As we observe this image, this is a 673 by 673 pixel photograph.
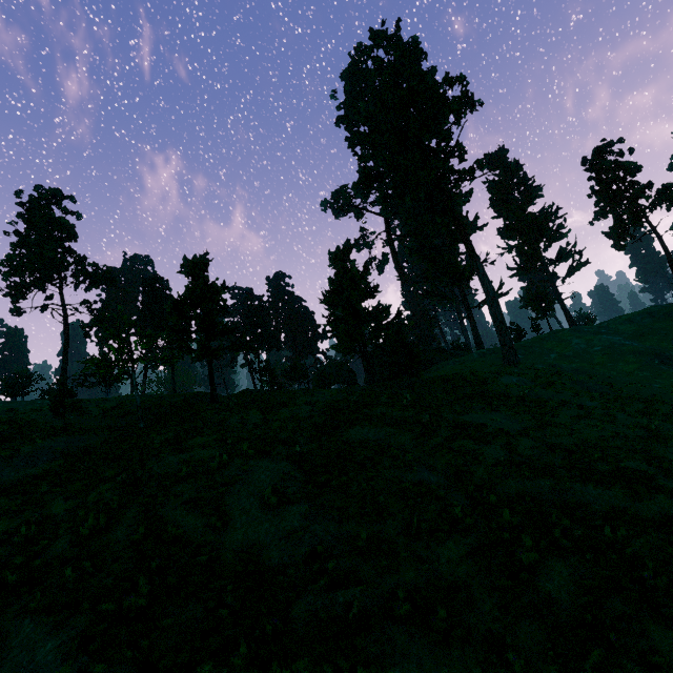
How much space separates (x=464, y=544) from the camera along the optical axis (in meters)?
8.49

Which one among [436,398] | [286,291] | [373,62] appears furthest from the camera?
[286,291]

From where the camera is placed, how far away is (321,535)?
894cm

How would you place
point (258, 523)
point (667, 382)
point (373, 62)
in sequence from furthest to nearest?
point (373, 62) > point (667, 382) > point (258, 523)

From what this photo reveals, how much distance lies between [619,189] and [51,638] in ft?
184

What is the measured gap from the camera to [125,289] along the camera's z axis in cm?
7094

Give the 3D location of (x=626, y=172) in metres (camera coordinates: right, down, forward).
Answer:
(34.01, -19.19, 39.50)

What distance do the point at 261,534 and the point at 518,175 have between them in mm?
77330

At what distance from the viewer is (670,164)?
147 feet

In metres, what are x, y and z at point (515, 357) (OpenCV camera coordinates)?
(19.10, 2.18, 35.84)

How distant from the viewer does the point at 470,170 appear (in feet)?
141

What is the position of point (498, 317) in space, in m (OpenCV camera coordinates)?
(17.89, -2.14, 37.06)

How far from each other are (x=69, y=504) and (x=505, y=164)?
257 feet

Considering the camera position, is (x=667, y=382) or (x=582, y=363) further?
(x=582, y=363)

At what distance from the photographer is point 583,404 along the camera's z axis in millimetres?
23719

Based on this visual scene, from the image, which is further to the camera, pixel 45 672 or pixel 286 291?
pixel 286 291

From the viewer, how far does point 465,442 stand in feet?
48.8

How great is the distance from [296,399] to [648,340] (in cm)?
4151

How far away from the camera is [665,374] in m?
30.1

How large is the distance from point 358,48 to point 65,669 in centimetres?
8220

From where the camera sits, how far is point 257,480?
38.1 feet

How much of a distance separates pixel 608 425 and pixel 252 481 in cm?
2026

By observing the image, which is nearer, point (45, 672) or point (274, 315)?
point (45, 672)
